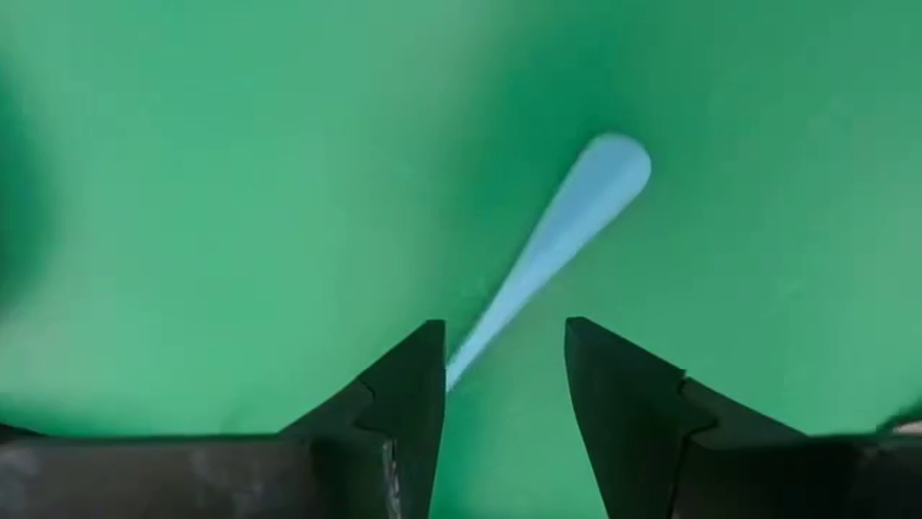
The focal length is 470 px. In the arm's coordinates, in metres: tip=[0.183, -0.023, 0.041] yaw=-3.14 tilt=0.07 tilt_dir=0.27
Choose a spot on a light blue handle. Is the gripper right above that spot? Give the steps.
Light blue handle: pixel (555, 245)
Where the gripper would land: (505, 269)
Gap right in the image ≈ 0.016 m
Gap up in the image ≈ 0.009 m
Image right, in the arm's axes = (cos(yaw), sin(yaw)) = (cos(-3.14), sin(-3.14)) = (-1.000, -0.002)
Image up, in the arm's axes = (-sin(yaw), cos(yaw)) = (0.002, -1.000)
Move = gap right × image right + gap up × image up = 0.016 × (-1.000, -0.002) + 0.009 × (0.002, -1.000) = (-0.016, -0.009) m
New position = tip + move = (0.183, -0.023) + (-0.016, -0.009) = (0.167, -0.032) m
Distance to move = √((-0.016)² + (-0.009)²) = 0.018 m
Lined up (within 0.02 m)? 0.018 < 0.02, so yes
